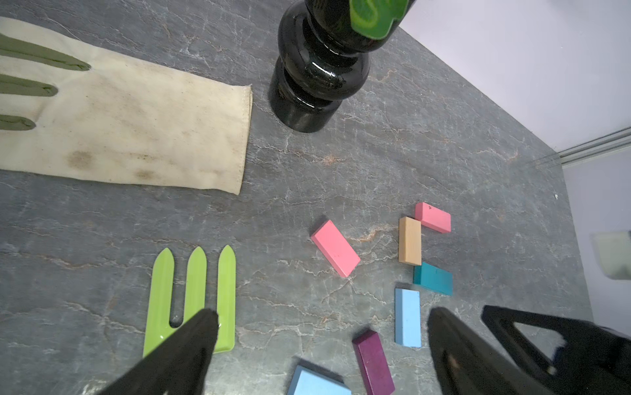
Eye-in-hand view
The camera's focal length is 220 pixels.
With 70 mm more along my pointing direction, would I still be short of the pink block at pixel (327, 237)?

yep

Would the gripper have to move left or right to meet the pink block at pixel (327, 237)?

right

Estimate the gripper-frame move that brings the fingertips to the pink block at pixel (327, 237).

right 12 mm / down 71 mm / forward 148 mm

